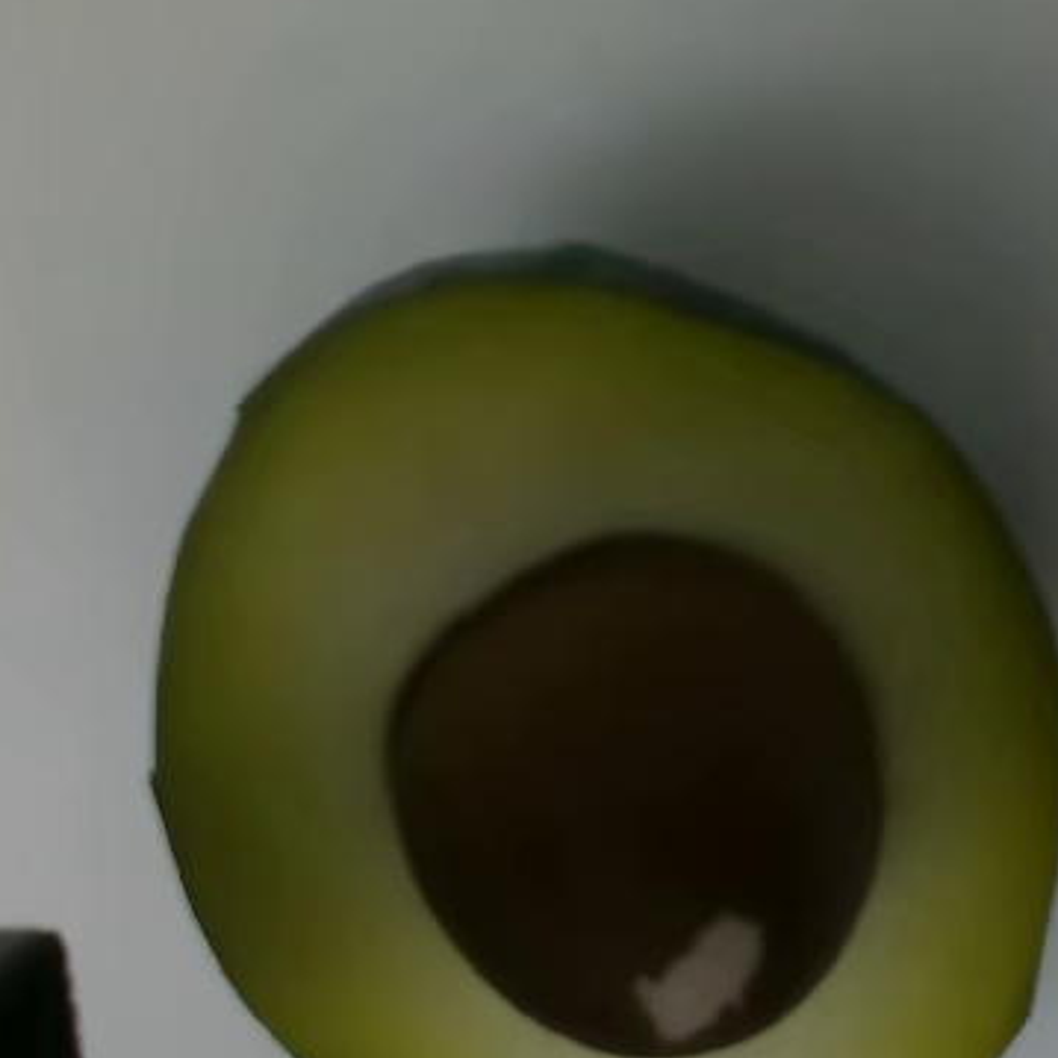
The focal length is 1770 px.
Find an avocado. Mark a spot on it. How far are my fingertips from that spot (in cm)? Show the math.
Where the fingertips would meet: at (711, 1013), depth ≈ 12.0 cm
Avocado: at (611, 699), depth ≈ 12.0 cm
Ahead = object depth − fingertip depth = 12.0 − 12.0 = 0.0 cm
Right of the fingertips ≈ -0.7 cm
Down from the fingertips ≈ -2.1 cm
Total distance = √(ahead² + right² + down²) = √(0.0² + (-0.7)² + (-2.1)²) = 2.2 cm
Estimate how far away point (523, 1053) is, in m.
0.136
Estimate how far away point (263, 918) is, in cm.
13.5
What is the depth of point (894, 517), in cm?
12.4
